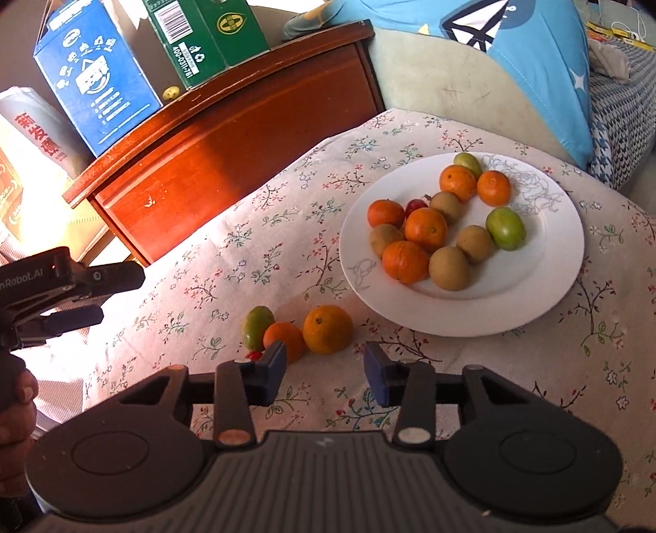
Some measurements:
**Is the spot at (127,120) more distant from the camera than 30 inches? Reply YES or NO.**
NO

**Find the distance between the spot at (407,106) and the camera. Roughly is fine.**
16 inches

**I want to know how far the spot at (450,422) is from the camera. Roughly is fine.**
6 inches

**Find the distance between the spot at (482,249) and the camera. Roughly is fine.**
7 inches

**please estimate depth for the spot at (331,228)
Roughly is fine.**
12 inches

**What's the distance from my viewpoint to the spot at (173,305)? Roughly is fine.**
12 inches

